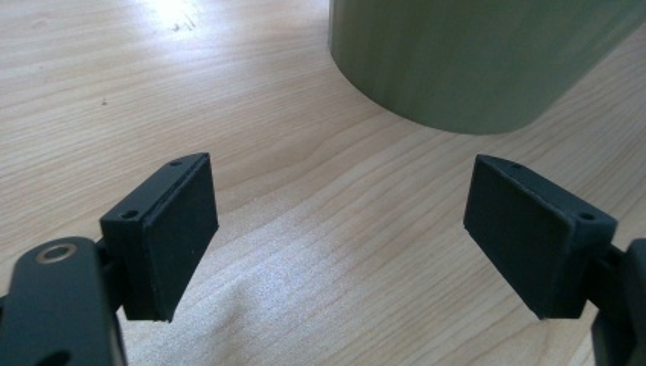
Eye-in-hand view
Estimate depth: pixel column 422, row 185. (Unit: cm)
The camera is 17.1 cm from pixel column 422, row 185.
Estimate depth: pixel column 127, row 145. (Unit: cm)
The camera is 16.5 cm from pixel column 127, row 145.
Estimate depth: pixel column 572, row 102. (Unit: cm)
The camera is 22.3 cm from pixel column 572, row 102.
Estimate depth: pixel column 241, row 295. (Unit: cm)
The camera is 13.1 cm from pixel column 241, row 295.
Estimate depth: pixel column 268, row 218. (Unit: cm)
The camera is 15.1 cm from pixel column 268, row 218.
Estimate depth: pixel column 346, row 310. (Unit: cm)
The camera is 13.2 cm from pixel column 346, row 310.
